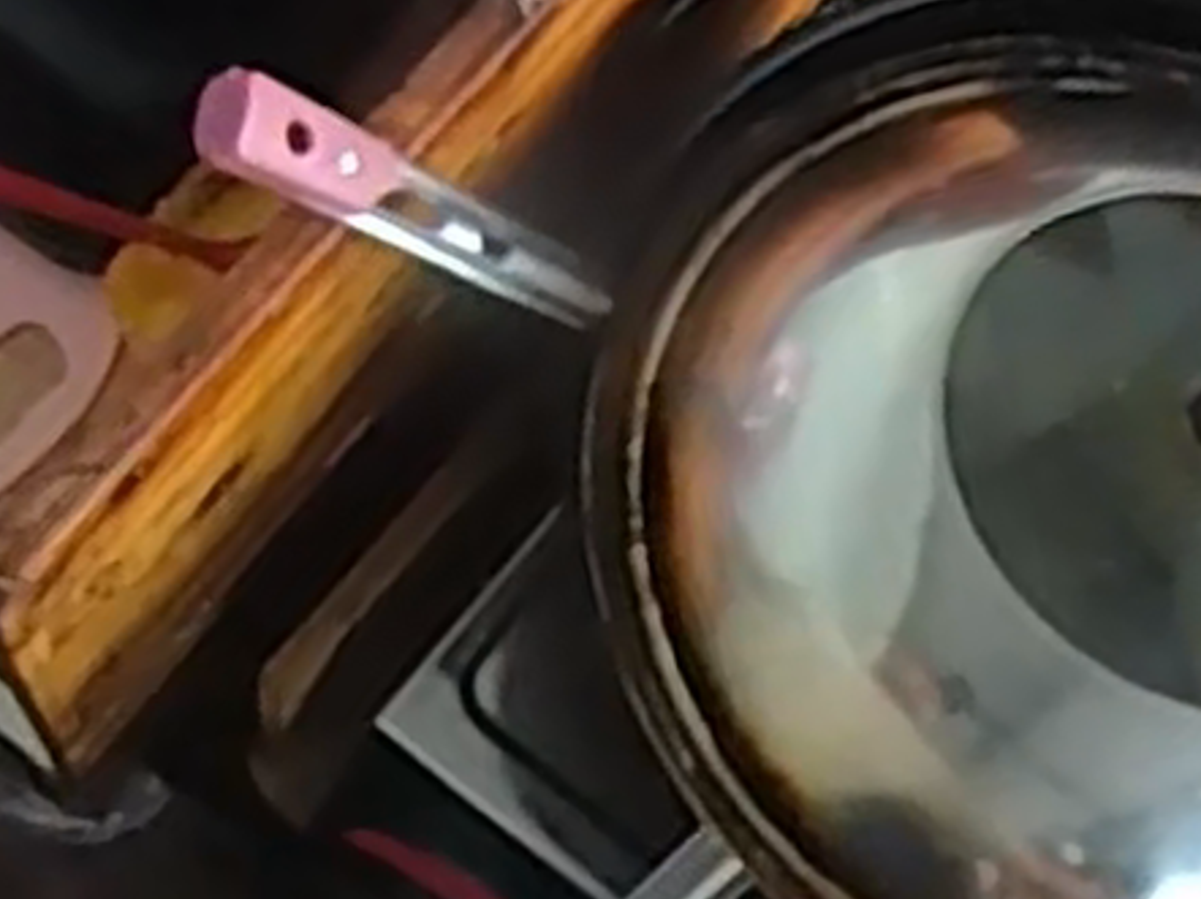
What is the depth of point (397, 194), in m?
0.584
